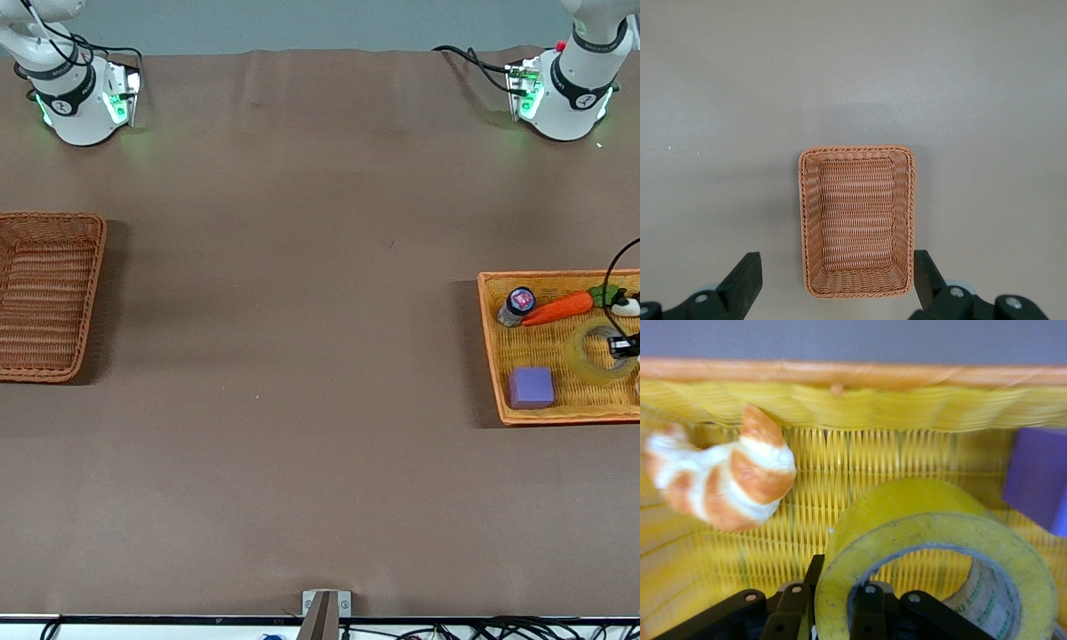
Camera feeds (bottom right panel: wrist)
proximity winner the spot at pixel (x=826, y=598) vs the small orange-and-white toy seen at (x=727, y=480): The spot at pixel (x=826, y=598)
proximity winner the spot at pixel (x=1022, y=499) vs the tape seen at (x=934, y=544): The tape seen at (x=934, y=544)
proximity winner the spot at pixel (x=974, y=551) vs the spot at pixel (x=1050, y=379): The spot at pixel (x=974, y=551)
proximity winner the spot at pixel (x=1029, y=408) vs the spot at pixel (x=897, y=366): The spot at pixel (x=897, y=366)
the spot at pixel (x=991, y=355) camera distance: 193 millimetres
